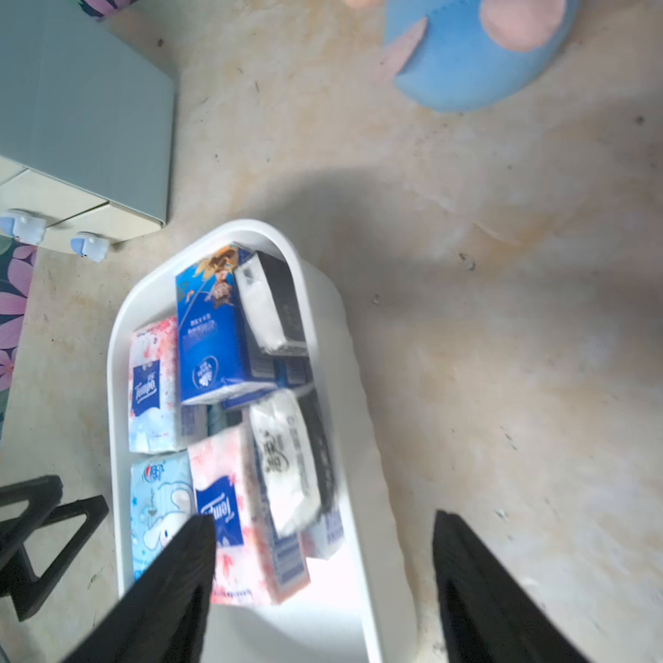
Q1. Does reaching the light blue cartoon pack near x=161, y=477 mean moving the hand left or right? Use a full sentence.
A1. Aligning the TCP with the light blue cartoon pack near x=161, y=477 requires a shift to the left.

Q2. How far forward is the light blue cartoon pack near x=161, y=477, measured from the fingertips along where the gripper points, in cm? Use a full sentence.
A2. Ignoring sideways offset, the light blue cartoon pack near x=161, y=477 is ahead of the fingertips along the approach axis by 8.6 cm.

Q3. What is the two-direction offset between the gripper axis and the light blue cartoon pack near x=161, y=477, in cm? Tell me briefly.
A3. You'd move 8.2 cm to the left and 7.4 cm down.

